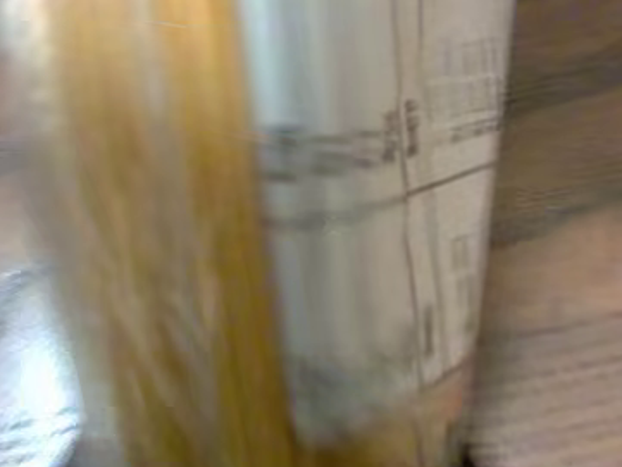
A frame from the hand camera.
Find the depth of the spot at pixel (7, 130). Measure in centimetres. Somewhere near 8.9 cm.
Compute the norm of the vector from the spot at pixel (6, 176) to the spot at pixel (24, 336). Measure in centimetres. Approximately 2.9 cm.
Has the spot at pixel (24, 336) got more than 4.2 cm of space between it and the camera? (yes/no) Yes
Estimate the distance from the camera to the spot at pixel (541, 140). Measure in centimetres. The spot at pixel (541, 140) sits about 9.1 cm away.
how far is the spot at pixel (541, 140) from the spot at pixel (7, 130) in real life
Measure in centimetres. About 8.7 cm, straight-line.
